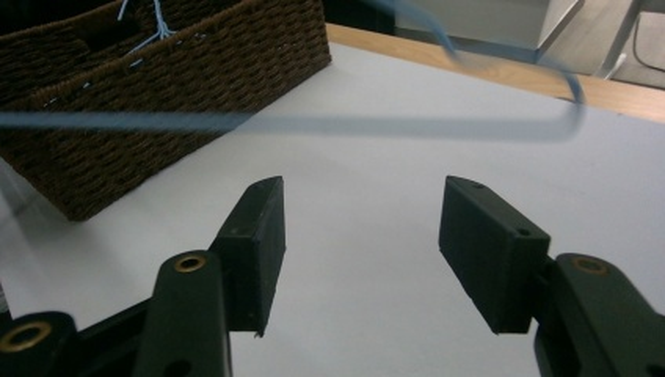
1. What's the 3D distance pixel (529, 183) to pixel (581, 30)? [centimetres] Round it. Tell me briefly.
Between pixel (529, 183) and pixel (581, 30), the distance is 197 cm.
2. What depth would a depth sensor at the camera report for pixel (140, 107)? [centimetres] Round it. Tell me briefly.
In camera coordinates, pixel (140, 107) has a depth of 33 cm.
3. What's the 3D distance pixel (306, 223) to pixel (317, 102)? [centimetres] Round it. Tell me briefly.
Measured point to point, pixel (306, 223) and pixel (317, 102) are 19 cm apart.
